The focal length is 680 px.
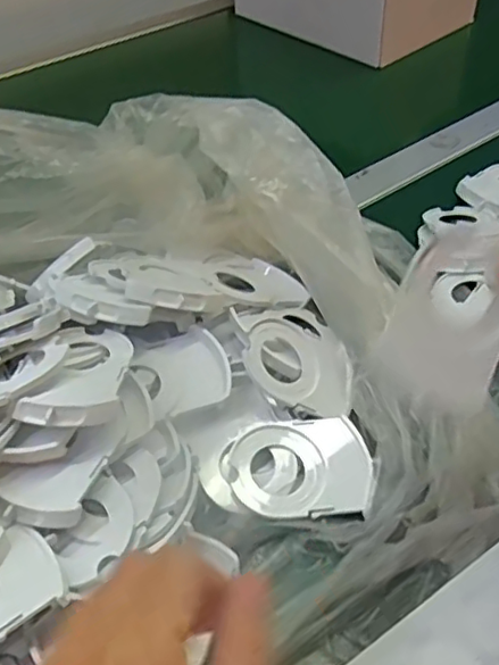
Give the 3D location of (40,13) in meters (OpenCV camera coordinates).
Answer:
(-0.332, -0.507, 1.052)

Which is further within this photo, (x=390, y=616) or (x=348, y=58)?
(x=348, y=58)

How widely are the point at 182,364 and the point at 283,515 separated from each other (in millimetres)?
105

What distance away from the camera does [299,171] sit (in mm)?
406

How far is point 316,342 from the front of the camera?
1.379ft

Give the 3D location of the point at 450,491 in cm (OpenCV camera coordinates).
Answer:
(10.2, 8.0, 34.8)

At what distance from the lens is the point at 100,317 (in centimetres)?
38.7

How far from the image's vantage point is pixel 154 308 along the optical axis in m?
0.390

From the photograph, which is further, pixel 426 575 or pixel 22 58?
pixel 22 58

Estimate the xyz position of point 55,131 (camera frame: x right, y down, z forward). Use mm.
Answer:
(-127, -131, 437)

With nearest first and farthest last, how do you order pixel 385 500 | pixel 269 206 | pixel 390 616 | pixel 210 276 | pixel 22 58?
1. pixel 390 616
2. pixel 385 500
3. pixel 269 206
4. pixel 210 276
5. pixel 22 58

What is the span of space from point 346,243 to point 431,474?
14.2 cm

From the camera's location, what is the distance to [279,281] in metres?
0.483

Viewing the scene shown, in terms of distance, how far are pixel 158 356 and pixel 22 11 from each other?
2.880 ft

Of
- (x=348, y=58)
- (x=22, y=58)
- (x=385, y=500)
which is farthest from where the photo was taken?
(x=22, y=58)

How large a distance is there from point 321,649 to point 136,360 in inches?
7.05

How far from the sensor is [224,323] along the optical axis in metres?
0.429

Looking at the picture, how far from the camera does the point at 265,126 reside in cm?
42.6

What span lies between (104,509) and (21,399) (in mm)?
67

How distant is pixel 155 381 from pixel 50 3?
0.906m

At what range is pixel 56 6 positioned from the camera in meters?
1.059

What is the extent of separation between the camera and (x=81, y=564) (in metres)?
0.324

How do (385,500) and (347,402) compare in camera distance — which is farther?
(347,402)
